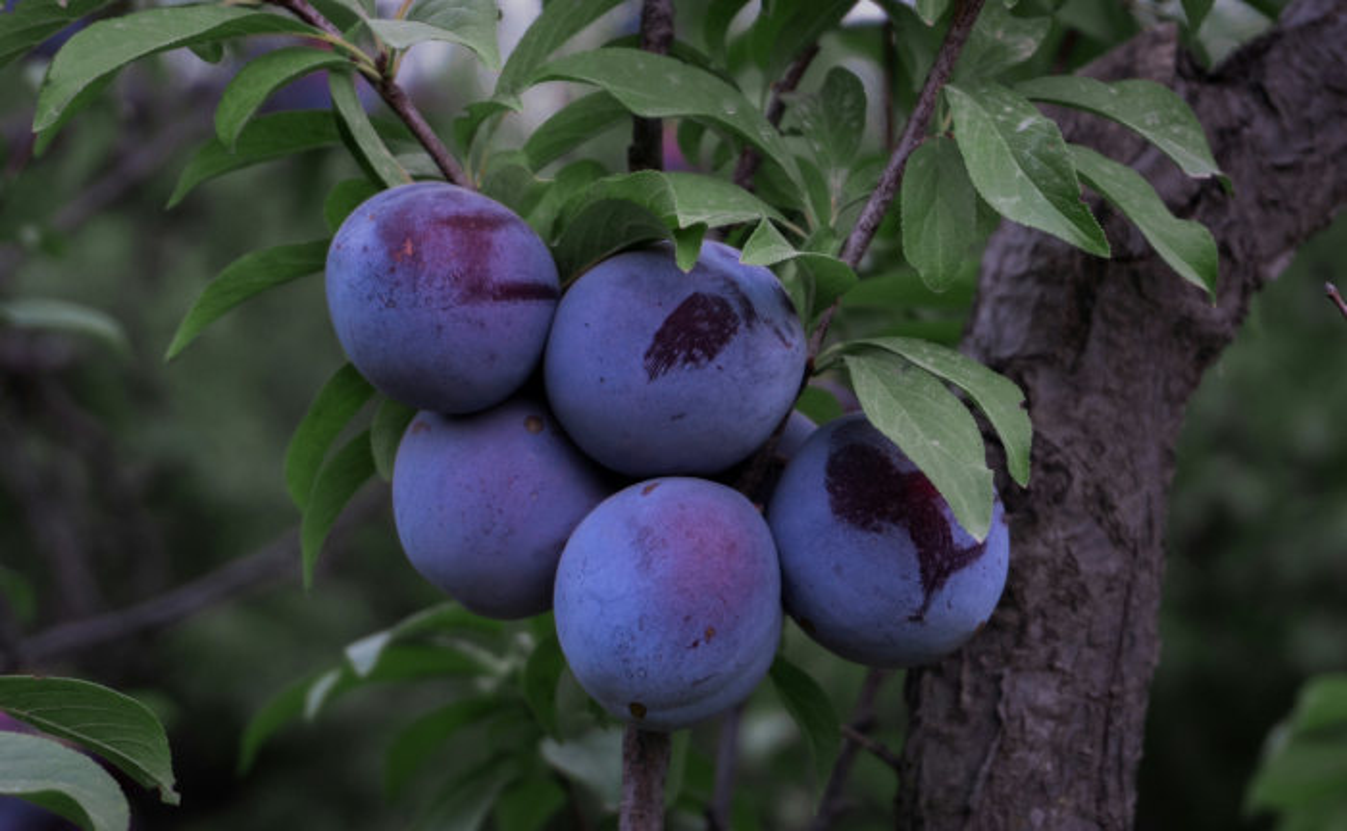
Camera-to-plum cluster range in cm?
Estimated at 39.7 centimetres.
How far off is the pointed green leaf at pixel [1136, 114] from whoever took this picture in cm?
It's roughly 42.9 centimetres from the lens.
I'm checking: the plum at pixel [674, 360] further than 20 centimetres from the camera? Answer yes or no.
yes
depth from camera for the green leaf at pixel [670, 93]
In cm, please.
About 40.8 centimetres from the camera.
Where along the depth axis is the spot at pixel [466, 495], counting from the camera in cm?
40.0 centimetres, roughly.
